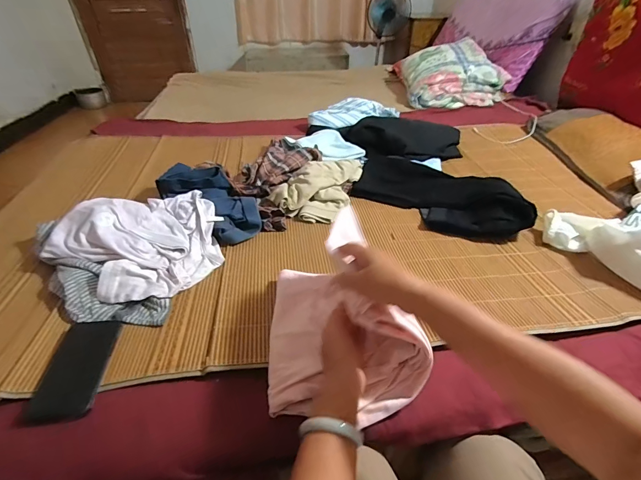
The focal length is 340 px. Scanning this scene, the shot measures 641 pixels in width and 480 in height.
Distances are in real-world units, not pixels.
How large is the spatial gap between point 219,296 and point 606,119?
1343 millimetres

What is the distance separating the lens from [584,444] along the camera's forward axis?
30.6 cm

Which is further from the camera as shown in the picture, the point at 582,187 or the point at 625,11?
the point at 625,11

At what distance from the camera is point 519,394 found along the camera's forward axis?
0.342m

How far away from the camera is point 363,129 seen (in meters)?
1.124

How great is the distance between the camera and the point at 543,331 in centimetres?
57.2

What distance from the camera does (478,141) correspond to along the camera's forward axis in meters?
1.226

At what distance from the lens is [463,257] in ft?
2.419

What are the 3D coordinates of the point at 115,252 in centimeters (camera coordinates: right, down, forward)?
(-39.6, 2.5, 65.6)

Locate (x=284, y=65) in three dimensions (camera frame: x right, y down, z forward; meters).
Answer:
(-0.263, -1.273, 2.469)

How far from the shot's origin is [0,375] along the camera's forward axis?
1.587 ft

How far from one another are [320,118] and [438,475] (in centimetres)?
112.7

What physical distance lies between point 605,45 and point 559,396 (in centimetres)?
153.5

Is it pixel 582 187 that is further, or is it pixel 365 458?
pixel 582 187

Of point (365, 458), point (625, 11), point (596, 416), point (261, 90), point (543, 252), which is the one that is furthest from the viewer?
point (261, 90)

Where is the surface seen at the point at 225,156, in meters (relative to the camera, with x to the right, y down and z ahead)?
(-0.319, -0.282, 1.140)

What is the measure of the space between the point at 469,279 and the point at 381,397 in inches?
12.57

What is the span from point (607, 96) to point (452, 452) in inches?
57.83

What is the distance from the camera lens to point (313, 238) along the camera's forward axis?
805 mm

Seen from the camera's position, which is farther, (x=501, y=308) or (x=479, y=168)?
(x=479, y=168)

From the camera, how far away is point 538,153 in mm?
1153

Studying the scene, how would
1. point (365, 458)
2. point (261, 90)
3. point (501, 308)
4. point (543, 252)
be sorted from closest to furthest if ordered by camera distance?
point (365, 458) → point (501, 308) → point (543, 252) → point (261, 90)

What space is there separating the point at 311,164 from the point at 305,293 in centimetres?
42.0
